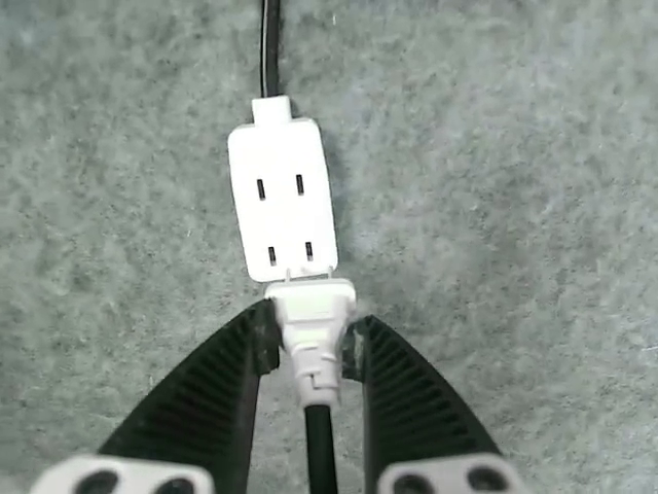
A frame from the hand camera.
Work out how far the surface at (60, 70) is from the camera's viewpoint. Give it in cm. No need to be exact. Number only.
15

Can you tell me whether the surface at (203, 295) or the surface at (543, 393) is closer to the camera?
surface at (203, 295)

Quick one: depth of the surface at (249, 393)? Give it in cm. No need to be exact. Number only.
10

Where along the depth axis is the surface at (48, 150), counting from the camera? Give it in cm. No need to be exact. Number only.
16

how about the surface at (565, 43), is it farther than 40 cm from the camera
no

What is the distance between the camera and the surface at (38, 298)? Give it in cm. No need to be exact. Number only.
18

